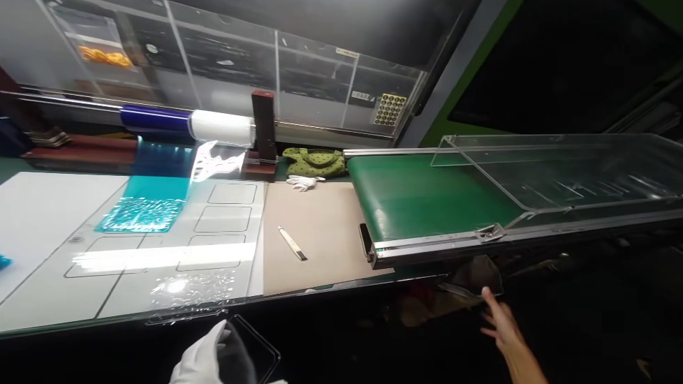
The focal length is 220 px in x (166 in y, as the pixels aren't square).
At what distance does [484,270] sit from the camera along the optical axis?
775mm

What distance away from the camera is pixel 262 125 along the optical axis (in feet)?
2.281

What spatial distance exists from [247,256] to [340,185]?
439mm

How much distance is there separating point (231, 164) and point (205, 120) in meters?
0.165

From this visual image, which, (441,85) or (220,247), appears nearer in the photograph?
(220,247)

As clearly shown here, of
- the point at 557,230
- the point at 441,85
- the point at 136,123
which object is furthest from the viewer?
the point at 441,85

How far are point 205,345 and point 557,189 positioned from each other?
34.17 inches

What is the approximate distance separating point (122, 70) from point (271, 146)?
1.283 feet

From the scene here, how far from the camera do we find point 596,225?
43.4 cm

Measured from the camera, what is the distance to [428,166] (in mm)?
637

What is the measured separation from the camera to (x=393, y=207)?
508 mm

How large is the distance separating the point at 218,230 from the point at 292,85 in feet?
1.969

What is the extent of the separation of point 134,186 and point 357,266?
2.202ft

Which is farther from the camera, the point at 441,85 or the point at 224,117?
the point at 441,85

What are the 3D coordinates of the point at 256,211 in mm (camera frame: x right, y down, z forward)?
(-240, 80, 675)

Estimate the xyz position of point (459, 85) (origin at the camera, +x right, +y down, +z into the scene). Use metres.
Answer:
(0.458, -0.542, 0.813)

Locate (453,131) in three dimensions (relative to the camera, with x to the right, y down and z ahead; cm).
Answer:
(52.1, -37.0, 96.1)

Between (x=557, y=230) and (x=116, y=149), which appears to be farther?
(x=116, y=149)

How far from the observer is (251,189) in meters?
0.757

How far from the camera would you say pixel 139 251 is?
0.527m

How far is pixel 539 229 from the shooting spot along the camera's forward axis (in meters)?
0.404

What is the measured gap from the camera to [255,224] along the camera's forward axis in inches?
24.88

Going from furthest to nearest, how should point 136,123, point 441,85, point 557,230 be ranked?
point 441,85, point 136,123, point 557,230
